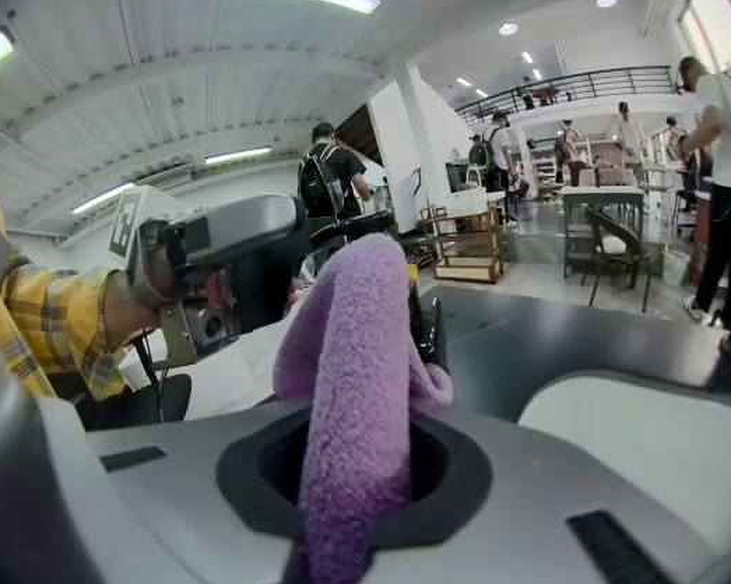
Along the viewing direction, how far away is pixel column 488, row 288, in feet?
5.9 ft
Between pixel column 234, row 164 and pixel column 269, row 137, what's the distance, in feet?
4.7 ft
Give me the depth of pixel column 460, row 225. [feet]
8.9 ft
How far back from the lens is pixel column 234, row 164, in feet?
12.5 ft
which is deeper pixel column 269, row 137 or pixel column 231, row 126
Pixel column 269, row 137
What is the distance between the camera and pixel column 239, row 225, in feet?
0.3 ft
